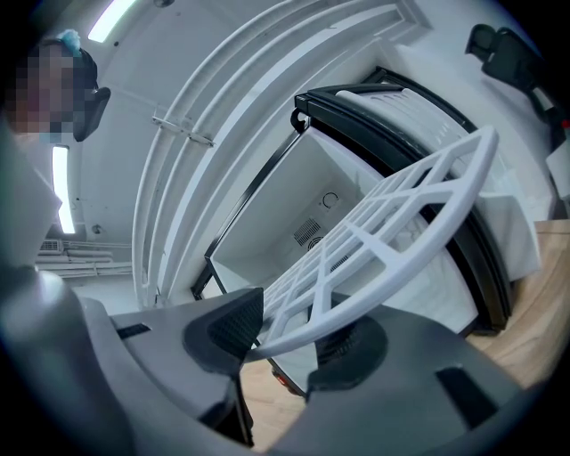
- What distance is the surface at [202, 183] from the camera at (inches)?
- The camera is 38.3 in from the surface at [202, 183].
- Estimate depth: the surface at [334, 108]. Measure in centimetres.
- 13.5 cm from the camera.
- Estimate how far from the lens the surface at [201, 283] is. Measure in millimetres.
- I'd say 1587 mm.
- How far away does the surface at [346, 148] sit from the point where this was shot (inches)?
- It's about 6.7 in away.
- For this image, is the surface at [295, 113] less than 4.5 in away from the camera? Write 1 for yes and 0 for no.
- 0
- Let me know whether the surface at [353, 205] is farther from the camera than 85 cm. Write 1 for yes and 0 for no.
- 0
